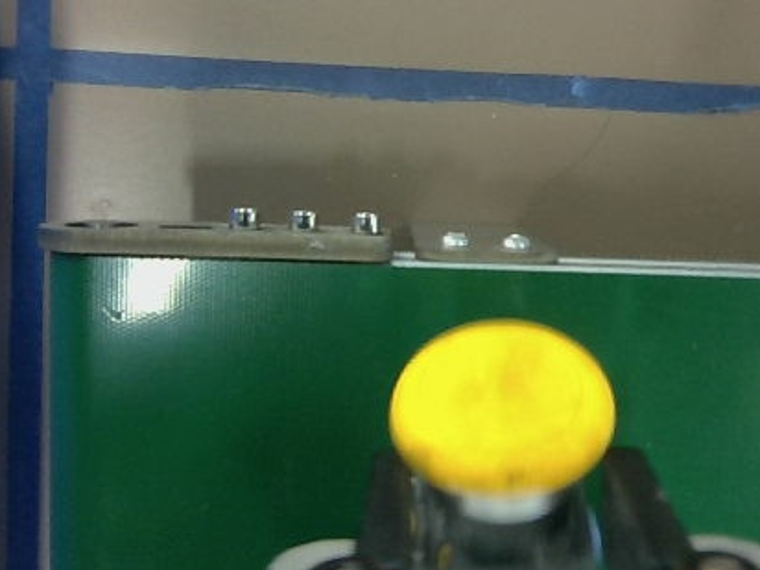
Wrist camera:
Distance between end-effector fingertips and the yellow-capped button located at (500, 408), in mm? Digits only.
19
